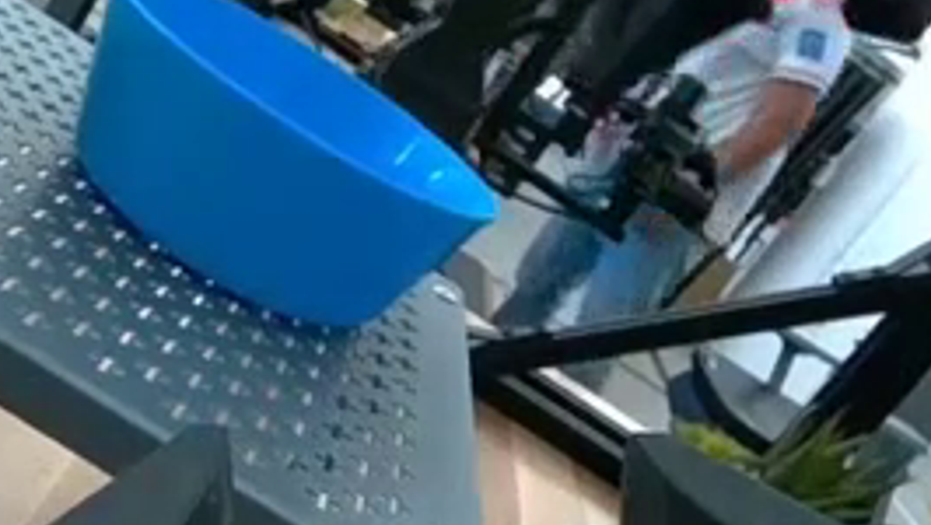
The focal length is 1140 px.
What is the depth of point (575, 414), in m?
0.855
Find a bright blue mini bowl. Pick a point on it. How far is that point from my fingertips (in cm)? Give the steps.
Where the fingertips would meet: pixel (454, 491), depth ≈ 11.0 cm
Bright blue mini bowl: pixel (257, 159), depth ≈ 26.4 cm
Forward = object depth − fingertip depth = 26.4 − 11.0 = 15.4 cm
Right of the fingertips ≈ -3.1 cm
Down from the fingertips ≈ -5.0 cm
Distance = √(forward² + right² + down²) = √(15.4² + (-3.1)² + (-5.0)²) = 16.5 cm
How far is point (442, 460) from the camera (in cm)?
28.1
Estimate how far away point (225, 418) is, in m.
0.235
